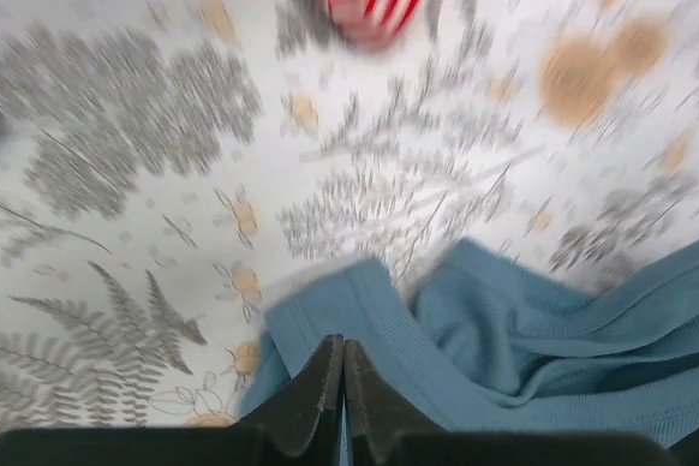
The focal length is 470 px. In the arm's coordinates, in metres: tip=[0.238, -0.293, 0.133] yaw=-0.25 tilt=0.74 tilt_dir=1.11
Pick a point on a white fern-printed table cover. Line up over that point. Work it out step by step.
White fern-printed table cover: pixel (197, 153)
Going straight down, the gripper lands at: (308, 295)
Gap right in the image ≈ -0.054 m
Gap up in the image ≈ 0.072 m
Image right, in the arm's axes = (cos(yaw), sin(yaw)) = (cos(-0.25), sin(-0.25)) = (0.969, -0.247)
Image up, in the arm's axes = (-sin(yaw), cos(yaw)) = (0.247, 0.969)
Move = gap right × image right + gap up × image up = -0.054 × (0.969, -0.247) + 0.072 × (0.247, 0.969) = (-0.035, 0.083) m
New position = tip + move = (0.238, -0.293) + (-0.035, 0.083) = (0.203, -0.210) m
Distance to move = √((-0.035)² + 0.083²) = 0.090 m
Already lined up (within 0.02 m)? 0.090 ≥ 0.02, so no
